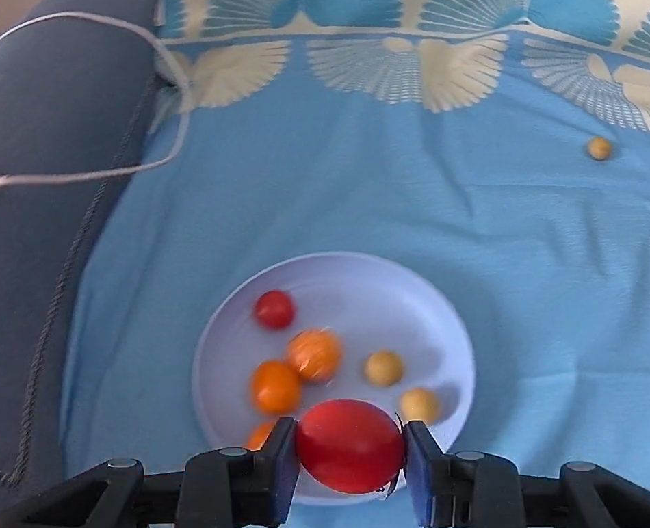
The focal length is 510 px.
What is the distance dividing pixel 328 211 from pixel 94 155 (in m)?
0.231

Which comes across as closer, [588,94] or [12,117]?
[12,117]

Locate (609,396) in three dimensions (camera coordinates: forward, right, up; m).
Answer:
(0.336, 0.217, -0.098)

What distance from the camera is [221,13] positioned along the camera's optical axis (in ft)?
1.979

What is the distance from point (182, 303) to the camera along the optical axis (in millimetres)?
414

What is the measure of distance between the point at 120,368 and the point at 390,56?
0.478m

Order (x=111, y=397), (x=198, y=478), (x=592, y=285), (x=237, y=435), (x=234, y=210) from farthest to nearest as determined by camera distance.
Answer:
(x=234, y=210), (x=592, y=285), (x=111, y=397), (x=237, y=435), (x=198, y=478)

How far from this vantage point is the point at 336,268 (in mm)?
408

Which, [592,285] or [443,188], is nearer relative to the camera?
[592,285]

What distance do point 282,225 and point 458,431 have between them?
0.241 m

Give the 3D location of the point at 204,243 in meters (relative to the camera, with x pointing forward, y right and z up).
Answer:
(0.454, -0.109, 0.020)

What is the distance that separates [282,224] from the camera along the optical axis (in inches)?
18.10

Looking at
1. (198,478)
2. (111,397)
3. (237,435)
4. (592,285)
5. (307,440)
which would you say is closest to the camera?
(198,478)

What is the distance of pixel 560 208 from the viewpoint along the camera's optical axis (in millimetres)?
457

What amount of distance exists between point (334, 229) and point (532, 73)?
13.89 inches

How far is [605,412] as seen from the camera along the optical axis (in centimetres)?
32.9

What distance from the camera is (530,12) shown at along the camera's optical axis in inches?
22.70

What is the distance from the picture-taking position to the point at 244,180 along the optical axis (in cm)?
50.0

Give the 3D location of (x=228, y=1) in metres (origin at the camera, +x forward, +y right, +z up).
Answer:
(0.598, -0.130, 0.346)

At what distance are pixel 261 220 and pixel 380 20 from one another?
351 mm

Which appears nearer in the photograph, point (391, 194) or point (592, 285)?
point (592, 285)

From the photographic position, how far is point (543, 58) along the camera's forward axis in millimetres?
584

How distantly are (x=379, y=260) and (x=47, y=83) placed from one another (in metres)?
0.350
